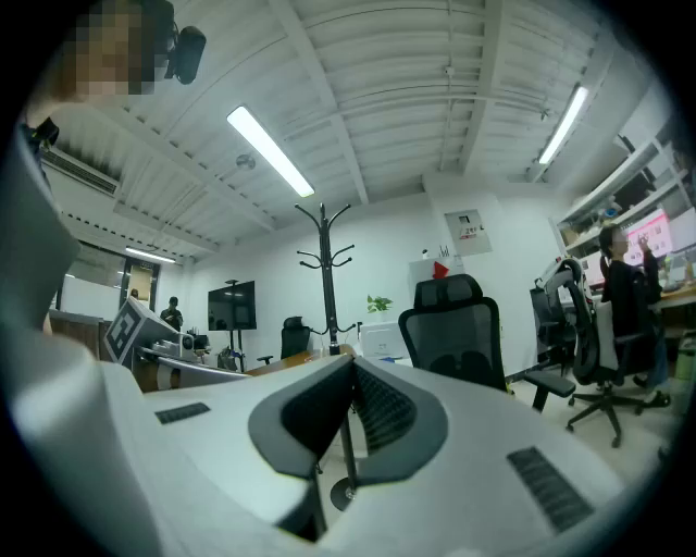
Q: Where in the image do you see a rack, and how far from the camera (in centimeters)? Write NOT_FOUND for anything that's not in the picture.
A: <325, 286>, 78cm
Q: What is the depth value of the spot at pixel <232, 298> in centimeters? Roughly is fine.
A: 224cm
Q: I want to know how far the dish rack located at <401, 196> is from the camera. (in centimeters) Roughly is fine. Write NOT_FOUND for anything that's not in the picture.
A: NOT_FOUND
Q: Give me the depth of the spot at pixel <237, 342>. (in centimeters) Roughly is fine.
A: 229cm
